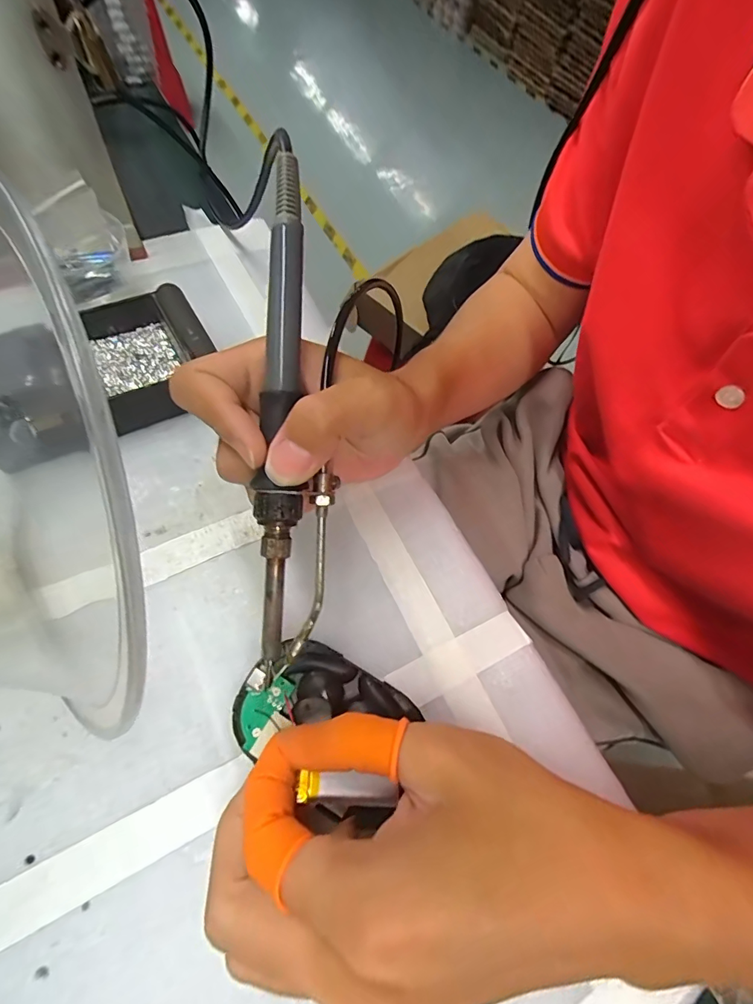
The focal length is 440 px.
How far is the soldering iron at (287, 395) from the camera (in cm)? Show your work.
Edges: (291, 149), (264, 685)
Actual span across the line of sight ≈ 22.5 cm
Span in the image = √((291 − 264)² + (685 − 149)²) = 537 px
Depth = focal length × actual span ÷ span in the image = 440 × 22.5 ÷ 537 = 18.4 cm
